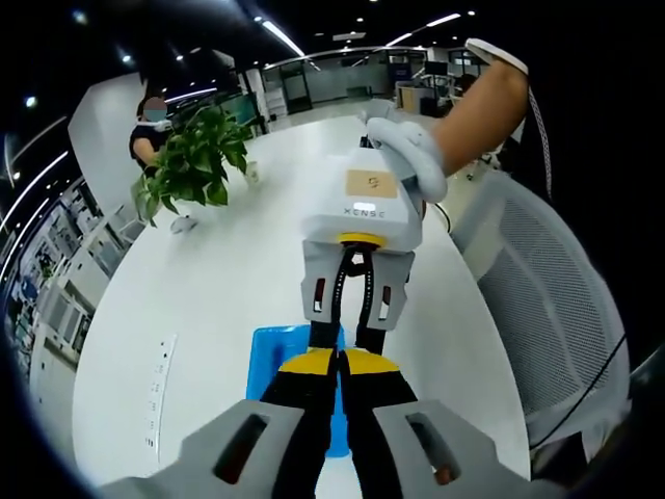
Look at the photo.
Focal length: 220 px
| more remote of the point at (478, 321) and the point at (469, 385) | the point at (478, 321) |
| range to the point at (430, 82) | 3.61 meters |
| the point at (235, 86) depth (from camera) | 3.72 meters |
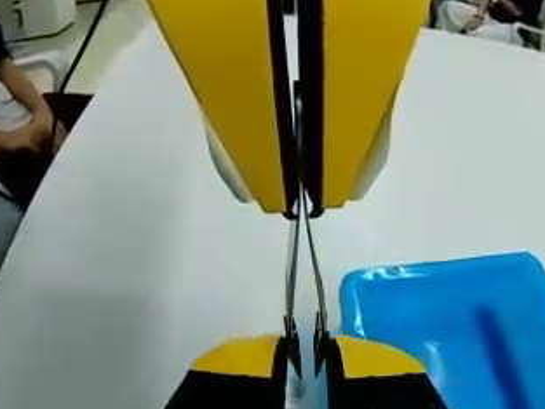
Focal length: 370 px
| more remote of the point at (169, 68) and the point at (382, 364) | the point at (169, 68) |
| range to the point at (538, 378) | 0.15 meters |
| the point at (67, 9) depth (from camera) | 2.71 meters |
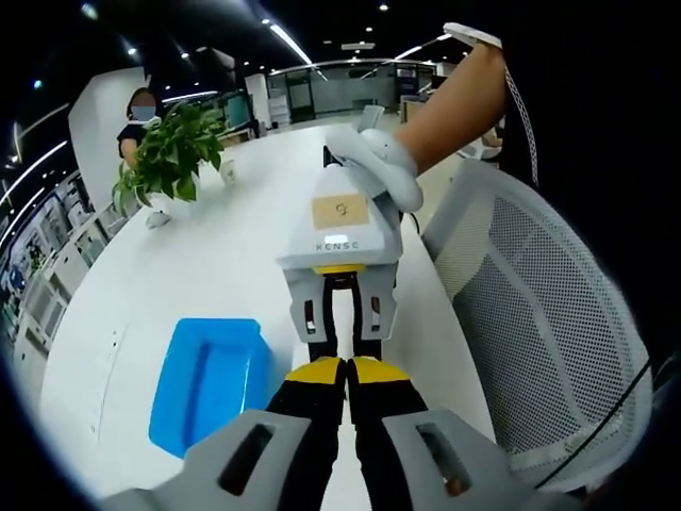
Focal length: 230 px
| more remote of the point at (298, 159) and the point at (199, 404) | the point at (298, 159) |
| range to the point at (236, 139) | 2.11 meters |
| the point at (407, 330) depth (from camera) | 0.25 meters |
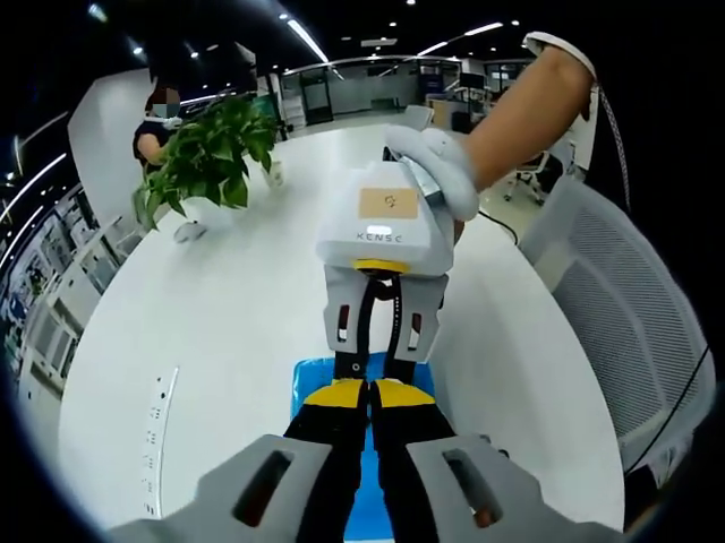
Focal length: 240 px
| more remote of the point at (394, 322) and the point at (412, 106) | the point at (412, 106) |
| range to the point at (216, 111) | 0.38 meters |
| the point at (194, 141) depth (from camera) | 0.35 meters |
